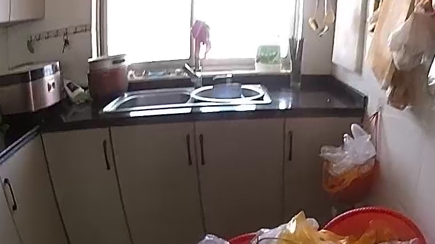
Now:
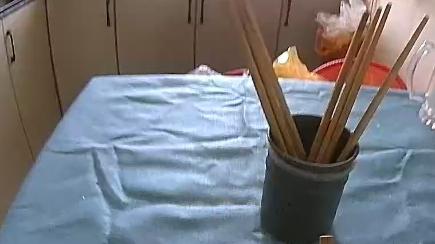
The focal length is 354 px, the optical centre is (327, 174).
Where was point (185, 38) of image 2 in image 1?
[189, 180]
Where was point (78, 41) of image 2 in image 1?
[80, 183]
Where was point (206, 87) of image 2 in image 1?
out of view
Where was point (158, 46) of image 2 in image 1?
[162, 188]
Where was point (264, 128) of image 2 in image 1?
out of view
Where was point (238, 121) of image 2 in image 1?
out of view
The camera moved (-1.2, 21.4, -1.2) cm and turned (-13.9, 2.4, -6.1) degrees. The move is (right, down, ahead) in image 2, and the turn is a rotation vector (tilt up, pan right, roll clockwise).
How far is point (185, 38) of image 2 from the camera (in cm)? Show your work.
Same point in image 1: (189, 180)
Lens distortion: too large to triangulate
Estimated depth ≈ 136.1 cm
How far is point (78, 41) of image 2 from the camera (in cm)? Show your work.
Same point in image 1: (80, 183)
Lens distortion: too large to triangulate
Estimated depth ≈ 120.5 cm
